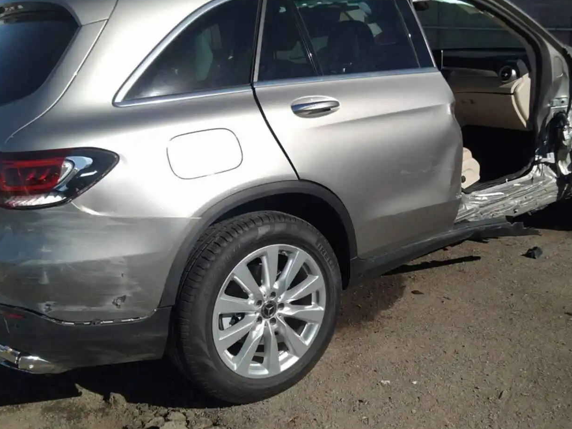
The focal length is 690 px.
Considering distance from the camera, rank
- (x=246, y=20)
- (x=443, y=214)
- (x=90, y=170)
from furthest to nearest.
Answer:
(x=443, y=214) → (x=246, y=20) → (x=90, y=170)

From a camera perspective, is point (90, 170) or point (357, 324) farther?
point (357, 324)

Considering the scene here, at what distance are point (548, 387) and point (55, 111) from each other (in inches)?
97.5

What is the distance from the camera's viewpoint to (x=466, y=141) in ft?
16.5

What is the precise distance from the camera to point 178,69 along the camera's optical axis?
2.89 metres

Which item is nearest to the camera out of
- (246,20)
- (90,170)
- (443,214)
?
(90,170)

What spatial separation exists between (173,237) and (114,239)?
0.74ft

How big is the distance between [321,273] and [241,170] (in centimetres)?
70

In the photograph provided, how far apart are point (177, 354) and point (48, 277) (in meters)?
0.65

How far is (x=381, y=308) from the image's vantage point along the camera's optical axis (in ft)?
13.3

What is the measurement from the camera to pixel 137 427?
309 cm

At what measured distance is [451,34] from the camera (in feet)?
47.9

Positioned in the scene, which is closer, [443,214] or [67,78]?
[67,78]

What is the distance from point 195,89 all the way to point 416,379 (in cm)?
172

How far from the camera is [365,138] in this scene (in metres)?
3.31

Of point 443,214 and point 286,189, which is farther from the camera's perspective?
point 443,214

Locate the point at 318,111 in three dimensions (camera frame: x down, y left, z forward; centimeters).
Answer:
(-48, -15, 315)

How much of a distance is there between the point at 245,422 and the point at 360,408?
51 cm

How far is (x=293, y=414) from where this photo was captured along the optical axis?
3.12 m

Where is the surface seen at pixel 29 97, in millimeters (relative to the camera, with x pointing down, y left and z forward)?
(-464, 1013, 2743)

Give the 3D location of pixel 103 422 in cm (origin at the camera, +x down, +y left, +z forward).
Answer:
(93, 82, 314)

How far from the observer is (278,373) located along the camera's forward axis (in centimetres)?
320

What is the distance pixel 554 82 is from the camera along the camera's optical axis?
4.47m
